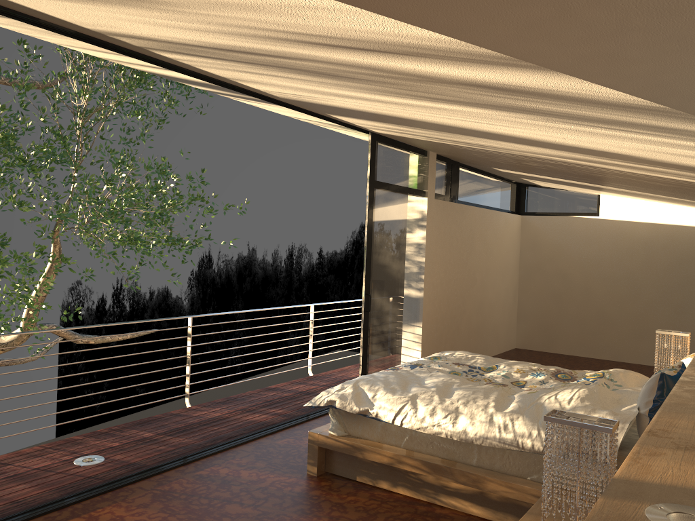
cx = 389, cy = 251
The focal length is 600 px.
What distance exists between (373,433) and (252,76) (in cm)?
224

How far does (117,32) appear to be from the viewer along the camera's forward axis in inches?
115

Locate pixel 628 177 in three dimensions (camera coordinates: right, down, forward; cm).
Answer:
(216, -67, 541)

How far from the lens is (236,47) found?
2773 millimetres

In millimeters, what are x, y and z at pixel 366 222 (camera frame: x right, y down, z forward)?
(-207, -269, 5490)

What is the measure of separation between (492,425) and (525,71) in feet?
6.10

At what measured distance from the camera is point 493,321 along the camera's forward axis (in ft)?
26.7

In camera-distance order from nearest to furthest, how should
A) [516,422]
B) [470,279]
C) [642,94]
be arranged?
[642,94] → [516,422] → [470,279]

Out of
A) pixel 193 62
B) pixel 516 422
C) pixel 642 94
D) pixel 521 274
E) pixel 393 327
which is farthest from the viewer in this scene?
pixel 521 274

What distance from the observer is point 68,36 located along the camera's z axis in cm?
315

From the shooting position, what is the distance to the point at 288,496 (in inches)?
134

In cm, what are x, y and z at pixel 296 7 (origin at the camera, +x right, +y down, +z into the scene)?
(-30, -80, 196)

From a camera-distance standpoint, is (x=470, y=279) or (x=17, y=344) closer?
(x=470, y=279)

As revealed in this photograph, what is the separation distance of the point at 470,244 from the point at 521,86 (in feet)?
16.2

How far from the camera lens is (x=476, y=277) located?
7.60 metres

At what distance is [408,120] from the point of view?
4.24 meters

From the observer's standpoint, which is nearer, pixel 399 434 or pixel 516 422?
pixel 516 422

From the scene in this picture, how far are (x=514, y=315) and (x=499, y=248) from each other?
122cm

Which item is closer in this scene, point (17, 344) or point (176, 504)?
point (176, 504)

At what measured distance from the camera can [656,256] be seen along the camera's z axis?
7.95m

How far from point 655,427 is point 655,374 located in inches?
61.1

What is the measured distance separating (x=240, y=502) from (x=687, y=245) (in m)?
6.62

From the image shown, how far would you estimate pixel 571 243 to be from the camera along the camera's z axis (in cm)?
853
